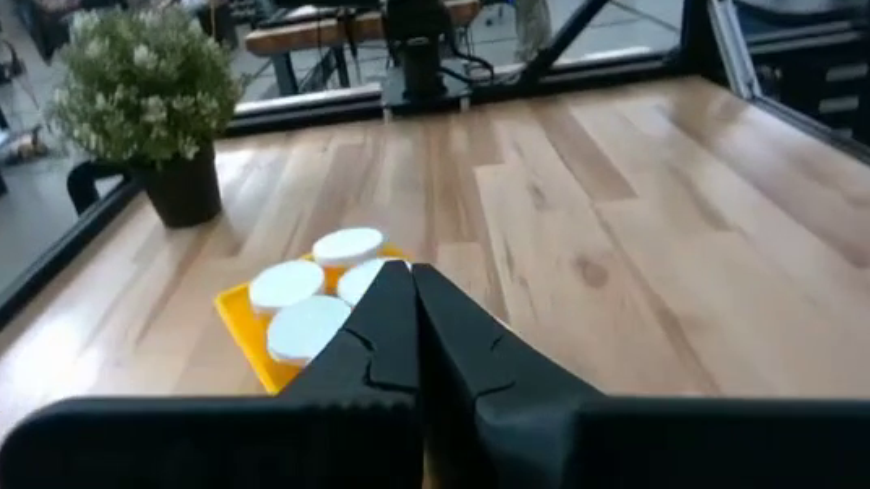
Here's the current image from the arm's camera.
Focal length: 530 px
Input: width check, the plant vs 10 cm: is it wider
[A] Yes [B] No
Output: [A] Yes
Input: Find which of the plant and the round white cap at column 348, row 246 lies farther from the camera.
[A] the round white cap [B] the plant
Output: [B] the plant
